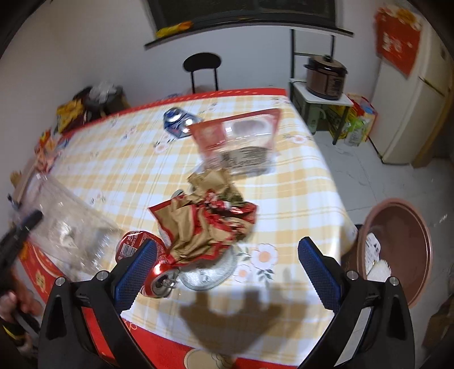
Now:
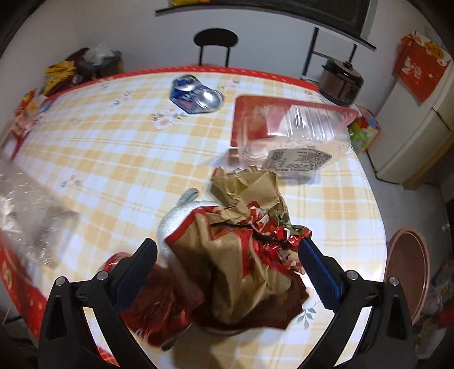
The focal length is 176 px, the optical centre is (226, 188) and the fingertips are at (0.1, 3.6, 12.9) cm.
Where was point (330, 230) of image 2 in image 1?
[282, 206]
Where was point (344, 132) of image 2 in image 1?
[275, 128]
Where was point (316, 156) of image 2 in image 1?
[256, 151]
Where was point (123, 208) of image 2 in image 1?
[136, 209]
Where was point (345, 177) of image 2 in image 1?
[296, 162]
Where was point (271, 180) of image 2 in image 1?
[219, 173]
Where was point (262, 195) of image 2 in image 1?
[214, 184]
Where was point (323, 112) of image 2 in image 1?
[252, 119]
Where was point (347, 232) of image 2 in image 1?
[298, 205]
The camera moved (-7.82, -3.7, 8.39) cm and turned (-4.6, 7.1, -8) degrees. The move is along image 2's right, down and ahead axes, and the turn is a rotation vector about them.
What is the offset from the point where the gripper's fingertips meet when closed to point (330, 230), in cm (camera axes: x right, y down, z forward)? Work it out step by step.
Match in image 1: (282, 206)
Lens distortion: too large to triangulate
Depth by eye ≈ 18.4 cm
Right of the camera ≈ 12.8 cm
Down from the camera ≈ 5.1 cm
Offset = (right, down, depth) - fingertips = (12.8, 5.1, 18.4) - (0.1, 3.6, 12.9) = (12.7, 1.5, 5.5) cm
Between the fingers? no
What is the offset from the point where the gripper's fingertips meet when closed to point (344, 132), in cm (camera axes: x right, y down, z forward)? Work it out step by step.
Match in image 1: (275, 128)
Lens distortion: too large to triangulate
Depth by eye ≈ 15.0 cm
Right of the camera ≈ 12.7 cm
Down from the camera ≈ -6.0 cm
Offset = (right, down, depth) - fingertips = (12.7, -6.0, 15.0) - (0.1, 3.6, 12.9) = (12.6, -9.6, 2.1) cm
Between the fingers? no
